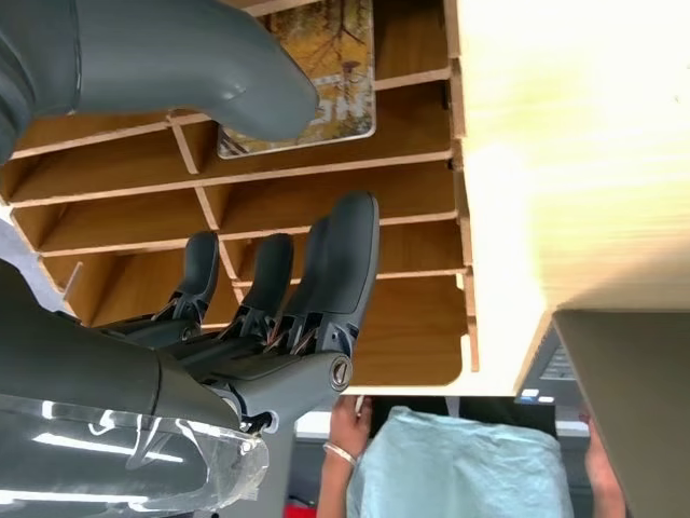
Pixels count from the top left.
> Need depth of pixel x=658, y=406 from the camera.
0.347 metres.
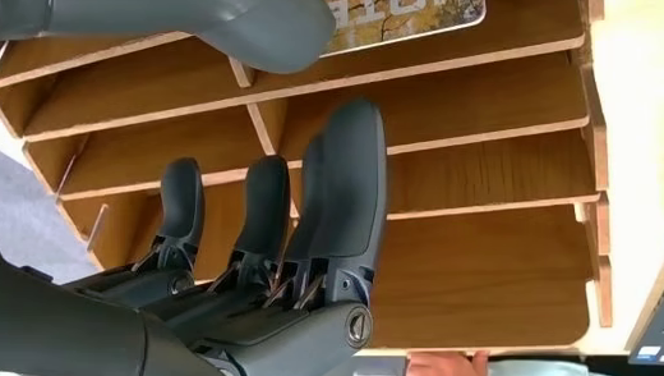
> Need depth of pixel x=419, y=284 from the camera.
0.229 metres.
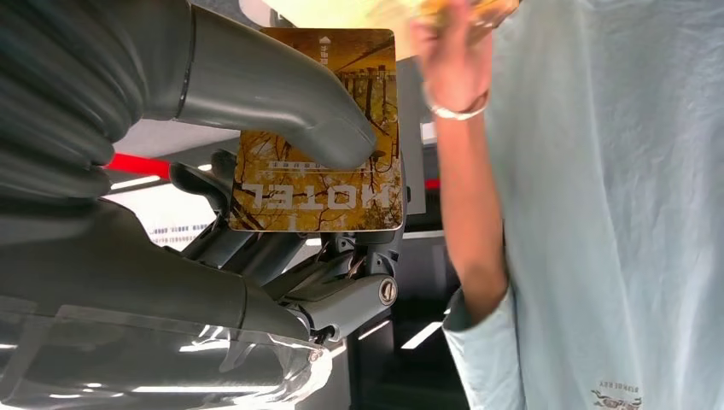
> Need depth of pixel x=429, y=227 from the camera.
1.023 metres.
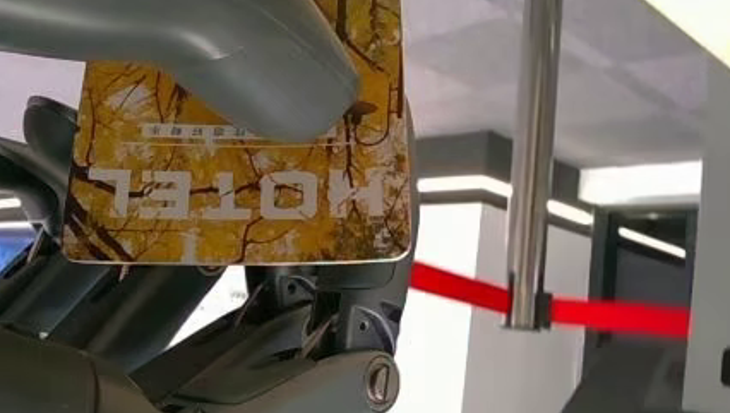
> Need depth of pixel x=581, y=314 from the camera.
1.255 metres.
